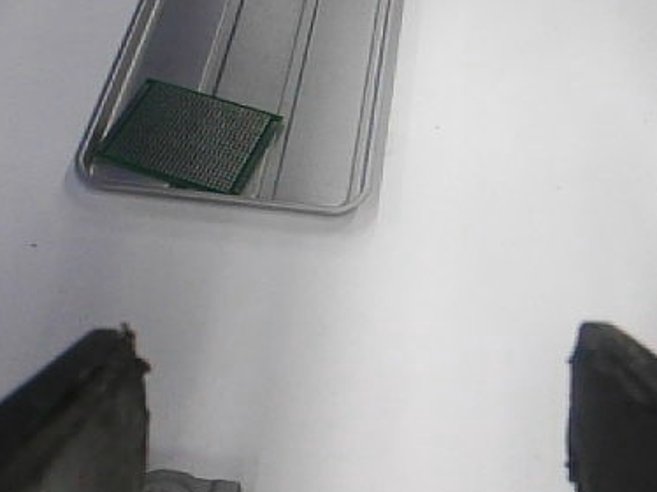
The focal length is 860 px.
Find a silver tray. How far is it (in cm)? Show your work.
Position in the image: (269, 7)
Opposite edges: (124, 40), (391, 70)
Size in pixels = sqrt((391 - 124)**2 + (70 - 40)**2) = 269 px
Real size ~ 14.9 cm
Depth = focal length * real size / size in pixels = 860 * 14.9 / 269 = 47.6 cm
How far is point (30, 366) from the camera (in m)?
0.368
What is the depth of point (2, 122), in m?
0.450
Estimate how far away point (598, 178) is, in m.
0.436
